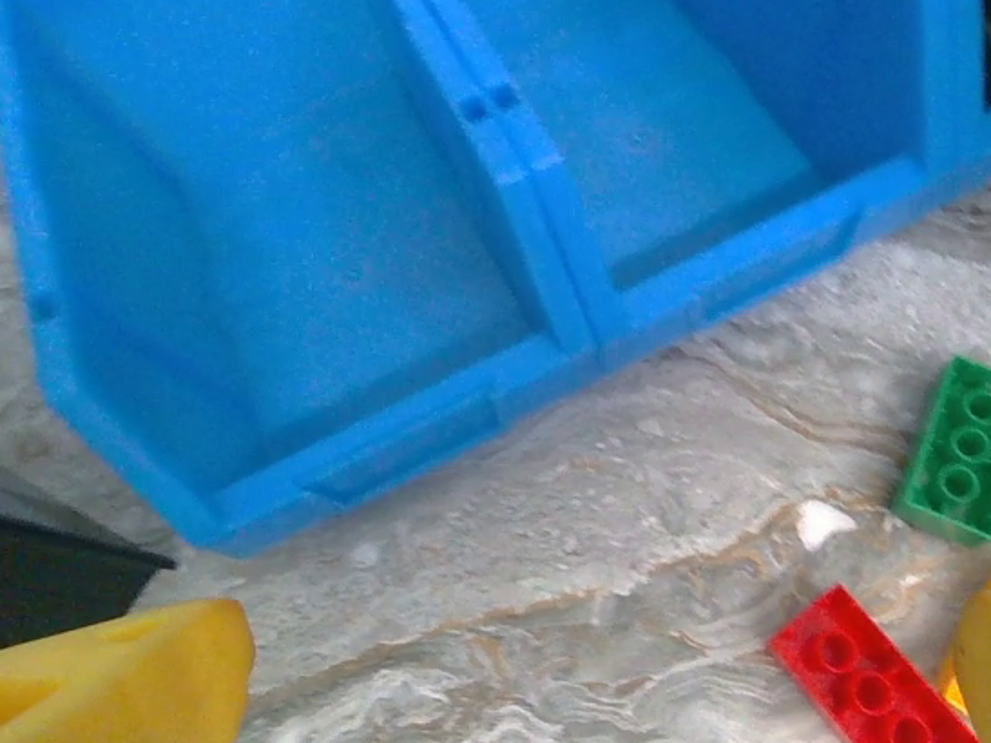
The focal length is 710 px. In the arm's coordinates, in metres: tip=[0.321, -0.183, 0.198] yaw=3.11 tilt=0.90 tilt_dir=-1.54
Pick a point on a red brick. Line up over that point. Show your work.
Red brick: pixel (874, 691)
Where the gripper would land: (639, 685)
Offset right in the picture ≈ 0.078 m
Offset up in the picture ≈ -0.003 m
Picture right, in the arm's axes = (cos(yaw), sin(yaw)) = (cos(3.11), sin(3.11)) = (-1.000, 0.032)
Picture up, in the arm's axes = (-sin(yaw), cos(yaw)) = (-0.032, -1.000)
Move = offset right × picture right + offset up × picture up = 0.078 × (-1.000, 0.032) + (-0.003) × (-0.032, -1.000) = (-0.078, 0.005) m
New position = tip + move = (0.321, -0.183) + (-0.078, 0.005) = (0.243, -0.178) m
Distance to move = √((-0.078)² + 0.005²) = 0.078 m
Lined up before the move (within 0.02 m)? 0.078 ≥ 0.02, so no
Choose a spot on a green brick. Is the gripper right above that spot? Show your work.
Green brick: pixel (970, 450)
Where the gripper would land: (639, 685)
Offset right in the picture ≈ 0.126 m
Offset up in the picture ≈ 0.080 m
Picture right, in the arm's axes = (cos(yaw), sin(yaw)) = (cos(3.11), sin(3.11)) = (-1.000, 0.032)
Picture up, in the arm's axes = (-sin(yaw), cos(yaw)) = (-0.032, -1.000)
Move = offset right × picture right + offset up × picture up = 0.126 × (-1.000, 0.032) + 0.080 × (-0.032, -1.000) = (-0.129, -0.076) m
New position = tip + move = (0.321, -0.183) + (-0.129, -0.076) = (0.192, -0.259) m
Distance to move = √((-0.129)² + (-0.076)²) = 0.150 m
Lined up (within 0.02 m)? 0.150 ≥ 0.02, so no
